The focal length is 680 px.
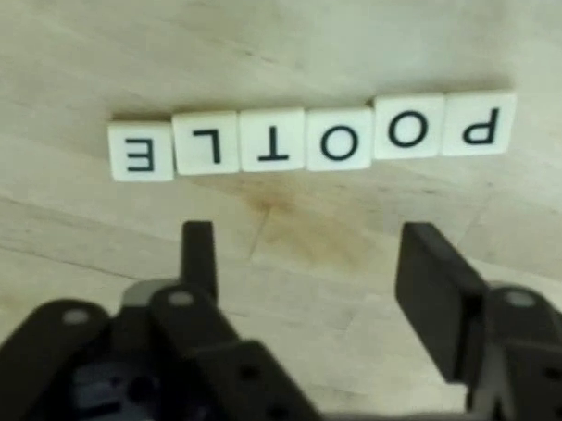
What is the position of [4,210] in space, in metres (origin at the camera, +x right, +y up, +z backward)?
(-0.087, 0.000, -0.204)

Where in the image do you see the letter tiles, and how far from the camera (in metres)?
[273, 140], 0.195 metres

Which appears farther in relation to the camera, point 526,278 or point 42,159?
point 526,278

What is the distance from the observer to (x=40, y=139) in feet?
0.63

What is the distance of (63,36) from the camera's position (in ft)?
0.57

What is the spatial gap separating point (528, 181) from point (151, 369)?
0.14m

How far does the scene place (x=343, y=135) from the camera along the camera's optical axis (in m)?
0.20

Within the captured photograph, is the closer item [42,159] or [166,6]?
[166,6]

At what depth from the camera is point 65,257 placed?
216 mm

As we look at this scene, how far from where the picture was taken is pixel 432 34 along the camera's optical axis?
0.18m

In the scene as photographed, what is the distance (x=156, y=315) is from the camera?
11.9cm

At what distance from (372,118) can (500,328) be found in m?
0.09

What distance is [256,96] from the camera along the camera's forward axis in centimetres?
19.0

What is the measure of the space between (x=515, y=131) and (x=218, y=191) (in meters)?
0.09

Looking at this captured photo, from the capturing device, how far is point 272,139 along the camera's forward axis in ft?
0.64

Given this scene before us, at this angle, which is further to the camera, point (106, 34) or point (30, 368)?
point (106, 34)

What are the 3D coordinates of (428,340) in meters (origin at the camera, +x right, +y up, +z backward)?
(0.032, -0.029, -0.158)
